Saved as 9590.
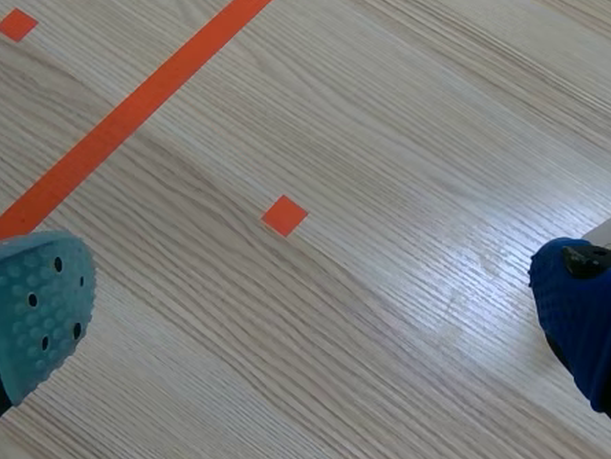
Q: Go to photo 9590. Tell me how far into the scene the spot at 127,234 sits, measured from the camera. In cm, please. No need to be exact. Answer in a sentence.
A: That's 32 cm.
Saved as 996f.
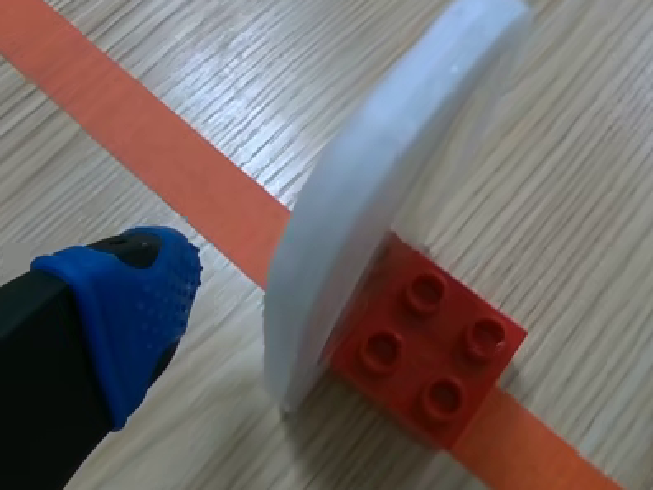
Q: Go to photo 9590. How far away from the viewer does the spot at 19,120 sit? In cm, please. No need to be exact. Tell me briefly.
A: Approximately 34 cm.
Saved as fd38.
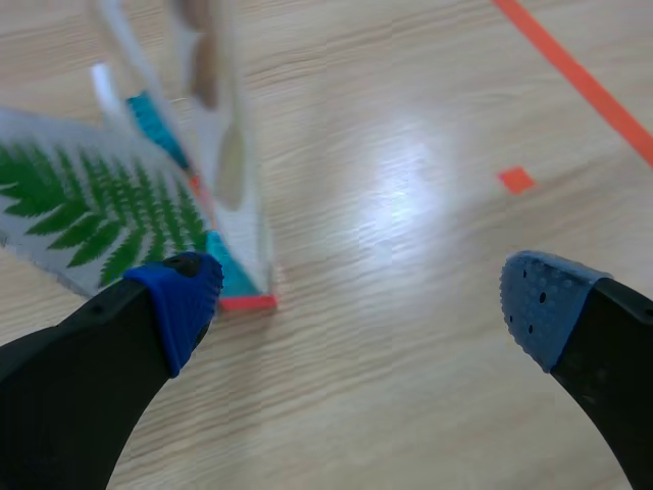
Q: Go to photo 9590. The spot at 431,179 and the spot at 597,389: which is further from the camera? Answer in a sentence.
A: The spot at 431,179 sits farther back.
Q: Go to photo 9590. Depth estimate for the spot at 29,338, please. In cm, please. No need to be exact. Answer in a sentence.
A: The camera is 10 cm from the spot at 29,338.
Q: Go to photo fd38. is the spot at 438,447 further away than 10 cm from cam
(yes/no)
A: Yes.
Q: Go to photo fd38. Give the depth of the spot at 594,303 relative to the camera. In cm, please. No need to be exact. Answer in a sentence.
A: It's roughly 8 cm from the lens.
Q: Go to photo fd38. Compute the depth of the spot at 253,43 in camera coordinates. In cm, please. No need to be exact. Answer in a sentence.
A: The camera is 35 cm from the spot at 253,43.
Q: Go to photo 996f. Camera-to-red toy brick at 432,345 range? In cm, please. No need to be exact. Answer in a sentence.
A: I'd estimate 14 cm.
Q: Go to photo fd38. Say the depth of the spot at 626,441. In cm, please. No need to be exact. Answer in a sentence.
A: The depth is 8 cm.
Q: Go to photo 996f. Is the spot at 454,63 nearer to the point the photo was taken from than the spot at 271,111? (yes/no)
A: Yes.
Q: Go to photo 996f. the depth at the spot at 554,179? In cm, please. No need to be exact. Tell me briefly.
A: Roughly 17 cm from the viewpoint.
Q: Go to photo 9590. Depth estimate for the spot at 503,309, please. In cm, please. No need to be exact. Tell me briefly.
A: 30 cm, roughly.
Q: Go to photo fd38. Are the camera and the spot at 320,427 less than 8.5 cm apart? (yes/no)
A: No.
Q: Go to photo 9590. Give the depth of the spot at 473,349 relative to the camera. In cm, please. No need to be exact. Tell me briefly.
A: Roughly 29 cm from the viewpoint.
